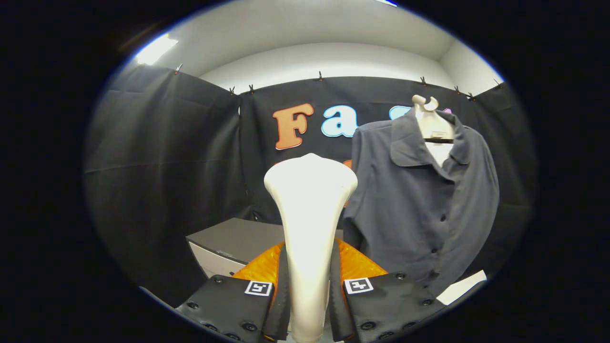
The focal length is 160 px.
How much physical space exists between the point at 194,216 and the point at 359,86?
1488 mm

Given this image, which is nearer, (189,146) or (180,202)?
(180,202)

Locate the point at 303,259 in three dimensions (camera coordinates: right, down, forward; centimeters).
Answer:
(-0.4, 7.3, 10.5)

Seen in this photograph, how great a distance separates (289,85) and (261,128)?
1.568 ft

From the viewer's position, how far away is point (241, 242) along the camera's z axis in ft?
1.583

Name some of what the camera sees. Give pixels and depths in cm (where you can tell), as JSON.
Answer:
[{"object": "bright ceiling light", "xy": [154, 48]}, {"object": "grey shirt", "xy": [419, 200], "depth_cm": 28.1}]

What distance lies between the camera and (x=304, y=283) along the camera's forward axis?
9.1cm

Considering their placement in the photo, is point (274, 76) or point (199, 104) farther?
point (274, 76)

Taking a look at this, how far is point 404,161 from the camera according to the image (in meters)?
0.294

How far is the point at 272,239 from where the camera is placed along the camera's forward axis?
53.1cm

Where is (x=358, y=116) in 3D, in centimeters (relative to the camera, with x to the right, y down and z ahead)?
(33.2, -46.8, 93.6)

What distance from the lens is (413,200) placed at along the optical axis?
287mm

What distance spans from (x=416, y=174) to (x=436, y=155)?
0.271ft

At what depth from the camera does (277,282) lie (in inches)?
2.73

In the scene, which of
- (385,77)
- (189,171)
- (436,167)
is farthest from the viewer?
(385,77)

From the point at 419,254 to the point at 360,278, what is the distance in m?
0.350

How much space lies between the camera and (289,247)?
0.115 m

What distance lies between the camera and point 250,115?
110.1 cm
